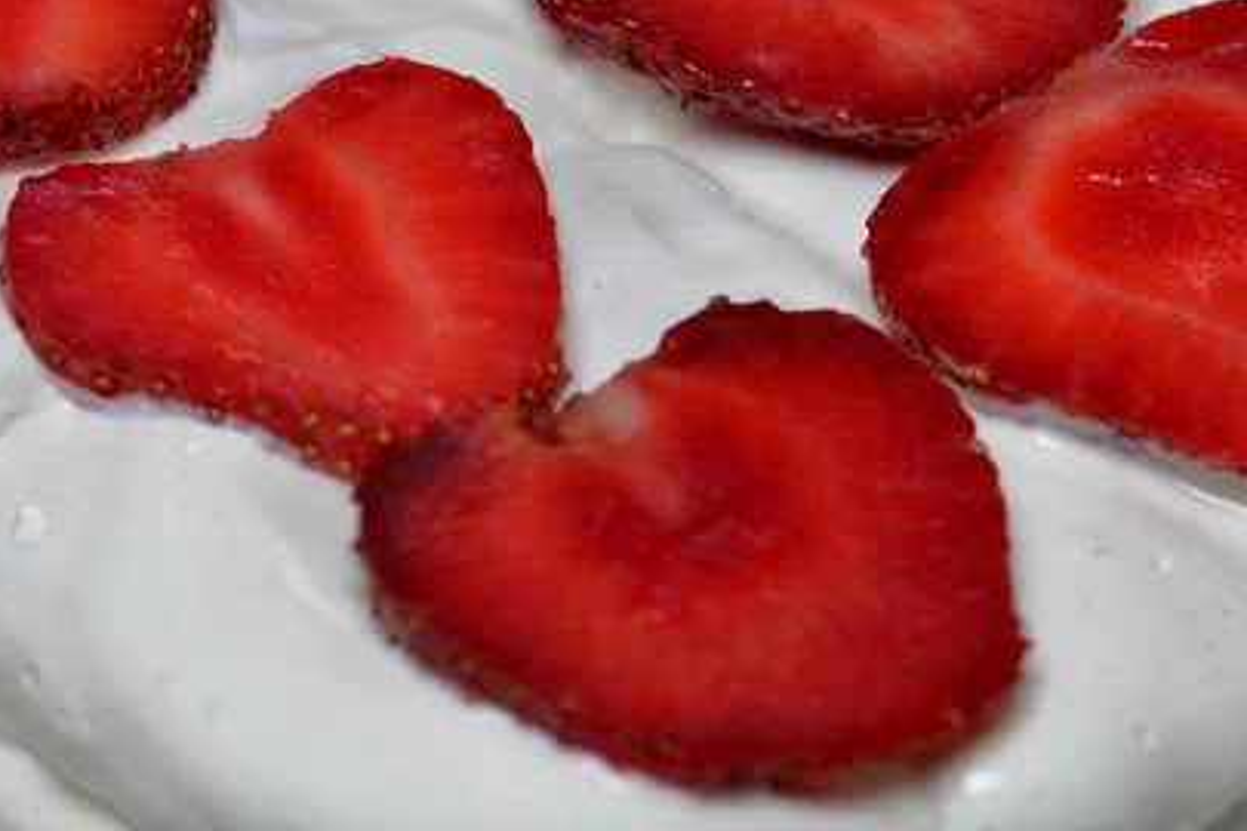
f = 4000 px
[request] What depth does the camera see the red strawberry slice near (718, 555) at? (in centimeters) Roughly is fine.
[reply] 20
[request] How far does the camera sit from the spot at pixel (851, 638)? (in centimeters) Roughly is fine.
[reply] 20
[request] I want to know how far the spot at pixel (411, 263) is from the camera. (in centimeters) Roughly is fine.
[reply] 21
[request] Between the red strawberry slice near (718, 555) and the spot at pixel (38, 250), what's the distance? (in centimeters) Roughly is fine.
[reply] 4
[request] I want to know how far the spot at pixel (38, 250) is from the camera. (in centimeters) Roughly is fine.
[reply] 21
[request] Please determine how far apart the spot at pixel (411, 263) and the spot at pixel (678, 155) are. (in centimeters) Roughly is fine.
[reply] 3
